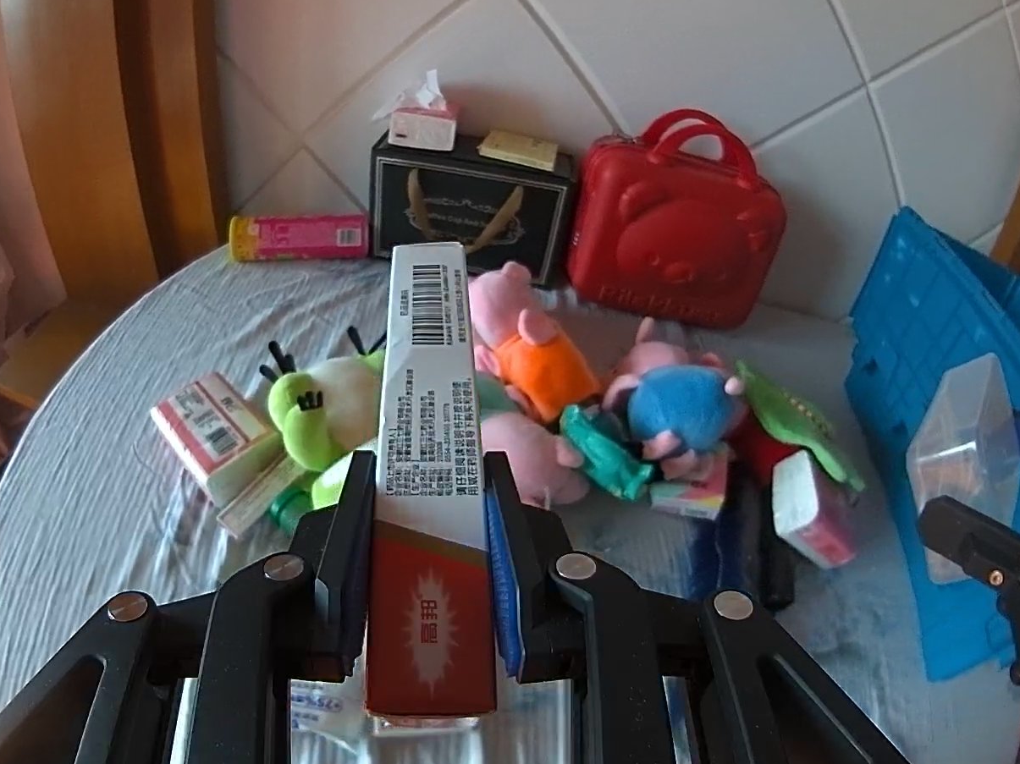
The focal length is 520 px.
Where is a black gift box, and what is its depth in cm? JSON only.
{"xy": [471, 210], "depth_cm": 71.0}
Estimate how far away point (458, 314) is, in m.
0.142
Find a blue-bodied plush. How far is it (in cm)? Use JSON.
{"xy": [681, 404], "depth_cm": 43.5}
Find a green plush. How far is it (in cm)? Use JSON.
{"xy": [315, 414], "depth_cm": 41.5}
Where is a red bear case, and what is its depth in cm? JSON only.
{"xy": [675, 244], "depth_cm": 62.4}
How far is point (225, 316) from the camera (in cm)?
67.1
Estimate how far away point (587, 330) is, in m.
0.707
